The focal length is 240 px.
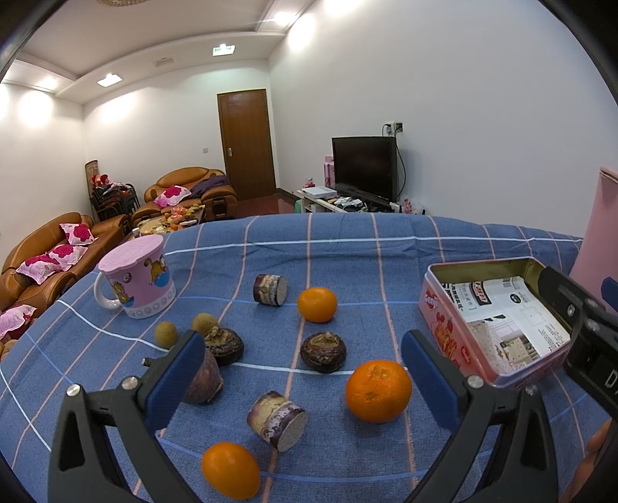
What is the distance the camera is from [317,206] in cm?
211.9

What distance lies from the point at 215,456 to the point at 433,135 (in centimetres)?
160.1

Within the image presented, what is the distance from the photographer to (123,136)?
9.233 feet

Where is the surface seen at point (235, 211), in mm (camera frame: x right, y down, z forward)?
(-936, -753, 3198)

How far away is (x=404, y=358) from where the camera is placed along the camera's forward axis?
100 millimetres

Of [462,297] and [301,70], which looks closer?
[462,297]

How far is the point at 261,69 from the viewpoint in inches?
128.34

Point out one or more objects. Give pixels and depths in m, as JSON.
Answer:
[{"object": "big orange", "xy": [377, 390], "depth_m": 0.129}]

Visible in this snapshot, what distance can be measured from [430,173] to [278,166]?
3.423m

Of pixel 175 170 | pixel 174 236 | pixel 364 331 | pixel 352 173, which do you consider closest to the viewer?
pixel 364 331

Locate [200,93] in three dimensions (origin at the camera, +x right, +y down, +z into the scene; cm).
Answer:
(-177.8, -300.4, 308.0)

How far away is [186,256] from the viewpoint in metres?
0.351

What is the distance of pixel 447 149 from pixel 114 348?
1.570 m

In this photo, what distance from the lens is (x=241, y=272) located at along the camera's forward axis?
0.317 metres

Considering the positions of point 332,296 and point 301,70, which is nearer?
point 332,296

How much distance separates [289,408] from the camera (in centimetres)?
12.7

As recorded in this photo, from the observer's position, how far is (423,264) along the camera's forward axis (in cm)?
27.6

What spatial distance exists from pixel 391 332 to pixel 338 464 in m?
0.135
